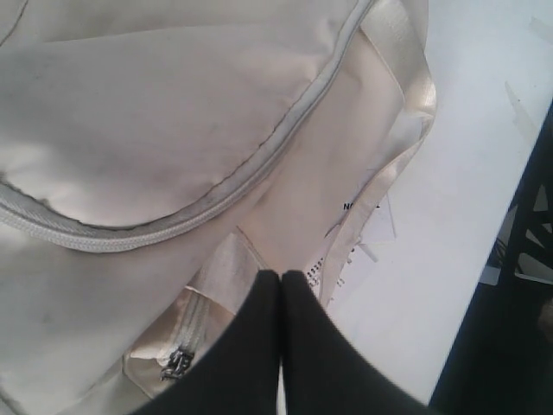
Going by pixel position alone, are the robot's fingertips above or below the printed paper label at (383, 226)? below
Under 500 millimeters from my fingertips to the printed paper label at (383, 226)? yes
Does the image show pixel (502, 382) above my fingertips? no
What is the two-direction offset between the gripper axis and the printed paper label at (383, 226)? 93 millimeters right and 90 millimeters down
